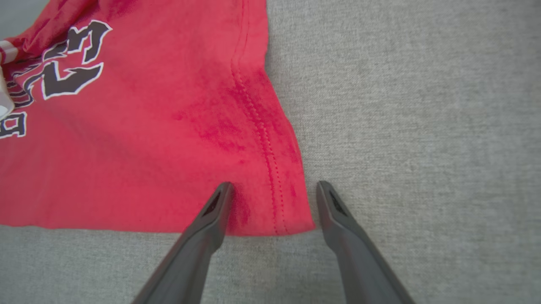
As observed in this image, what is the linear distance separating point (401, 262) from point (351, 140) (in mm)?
57

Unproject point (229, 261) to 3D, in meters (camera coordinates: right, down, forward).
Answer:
(-0.020, 0.047, 0.103)

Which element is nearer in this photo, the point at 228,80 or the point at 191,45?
the point at 228,80

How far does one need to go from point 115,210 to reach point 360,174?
13.9 cm

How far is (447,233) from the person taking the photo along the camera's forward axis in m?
0.083

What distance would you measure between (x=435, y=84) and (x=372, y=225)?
73mm

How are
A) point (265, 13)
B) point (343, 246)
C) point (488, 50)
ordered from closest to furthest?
point (343, 246) → point (488, 50) → point (265, 13)

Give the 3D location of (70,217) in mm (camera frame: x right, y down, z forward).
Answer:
(-128, 32, 129)

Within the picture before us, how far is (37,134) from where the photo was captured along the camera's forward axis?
0.498ft

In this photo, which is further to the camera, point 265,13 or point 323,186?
point 265,13

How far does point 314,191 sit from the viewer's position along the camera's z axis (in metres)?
0.100

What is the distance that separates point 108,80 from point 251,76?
0.118 m

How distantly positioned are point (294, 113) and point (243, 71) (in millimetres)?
33

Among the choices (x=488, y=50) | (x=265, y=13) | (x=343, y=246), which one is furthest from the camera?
(x=265, y=13)

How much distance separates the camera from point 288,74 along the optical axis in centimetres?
11.7

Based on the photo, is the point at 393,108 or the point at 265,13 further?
the point at 265,13

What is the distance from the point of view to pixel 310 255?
0.312ft

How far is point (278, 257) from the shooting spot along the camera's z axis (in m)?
0.098

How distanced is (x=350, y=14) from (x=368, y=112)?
65mm

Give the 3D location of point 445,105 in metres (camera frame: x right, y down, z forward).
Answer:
(0.081, -0.029, 0.093)

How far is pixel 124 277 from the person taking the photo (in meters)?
0.116

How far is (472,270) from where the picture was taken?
0.257 ft

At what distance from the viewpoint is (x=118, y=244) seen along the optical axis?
12.3 cm
